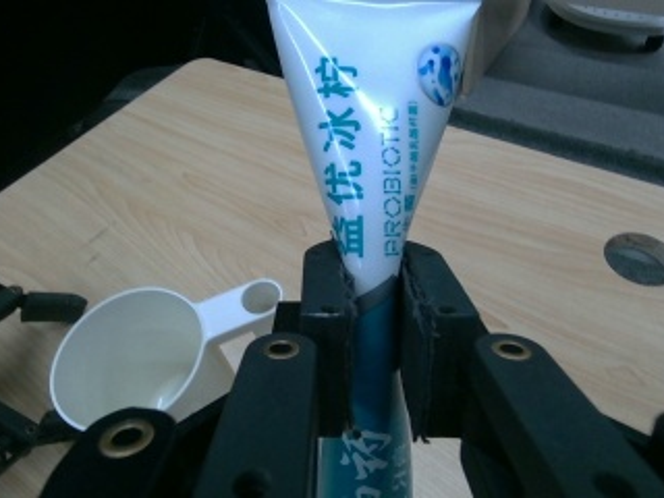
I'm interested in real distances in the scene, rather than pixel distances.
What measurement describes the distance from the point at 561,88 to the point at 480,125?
1.071ft

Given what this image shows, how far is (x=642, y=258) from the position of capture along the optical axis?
32.7 cm

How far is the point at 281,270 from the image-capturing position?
0.36 meters

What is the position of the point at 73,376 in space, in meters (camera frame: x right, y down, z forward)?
(-0.135, 0.067, 0.233)

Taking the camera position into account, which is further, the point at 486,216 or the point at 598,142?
the point at 598,142

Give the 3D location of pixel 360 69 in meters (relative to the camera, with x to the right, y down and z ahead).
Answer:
(0.005, -0.031, 0.077)

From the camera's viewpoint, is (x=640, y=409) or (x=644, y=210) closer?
(x=640, y=409)

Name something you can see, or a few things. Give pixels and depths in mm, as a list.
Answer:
- round grommet [640, 258]: 328 mm
- tube [372, 133]: 80 mm

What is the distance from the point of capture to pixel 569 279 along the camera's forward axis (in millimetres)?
324

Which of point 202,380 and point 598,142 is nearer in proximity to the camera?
point 202,380

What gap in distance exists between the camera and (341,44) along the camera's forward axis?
0.252 feet

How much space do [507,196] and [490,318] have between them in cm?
12.3

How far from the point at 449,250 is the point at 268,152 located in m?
0.21

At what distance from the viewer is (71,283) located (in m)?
0.37

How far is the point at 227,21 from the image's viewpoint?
55.45 inches

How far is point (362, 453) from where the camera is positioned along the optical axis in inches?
3.75

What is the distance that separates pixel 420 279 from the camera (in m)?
0.09

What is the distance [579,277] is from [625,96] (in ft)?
4.57
